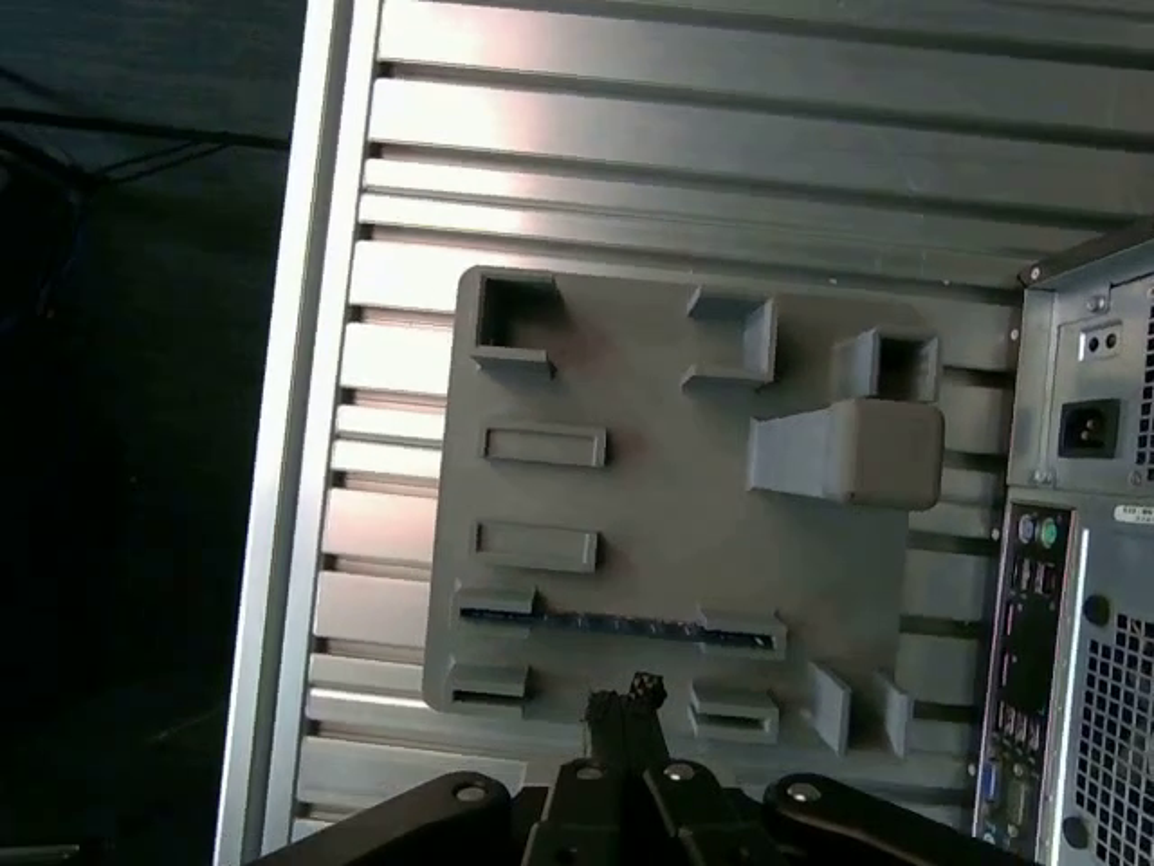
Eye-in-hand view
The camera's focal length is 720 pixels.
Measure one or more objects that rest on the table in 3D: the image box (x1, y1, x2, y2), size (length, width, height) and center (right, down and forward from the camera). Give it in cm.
- gray plastic fixture board: [424, 269, 943, 754]; [21.0, 20.2, 14.5]; [4.1, 3.2, 26.4] cm

